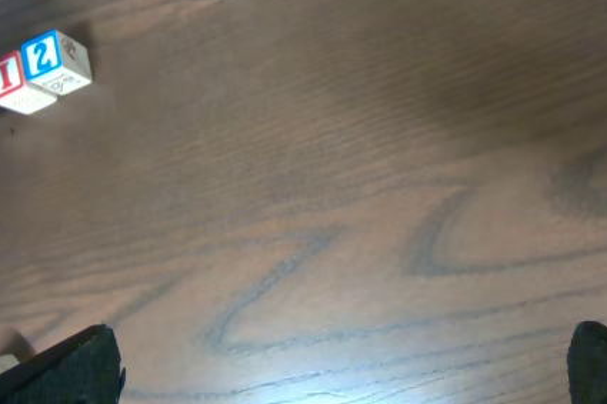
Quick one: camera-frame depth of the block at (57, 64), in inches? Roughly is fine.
Approximately 12 in.
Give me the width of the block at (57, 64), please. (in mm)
Close to 45 mm.
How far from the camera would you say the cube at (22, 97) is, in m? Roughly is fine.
Looks like 0.32 m.
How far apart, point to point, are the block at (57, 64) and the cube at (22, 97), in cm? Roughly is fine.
Somewhere around 4 cm.
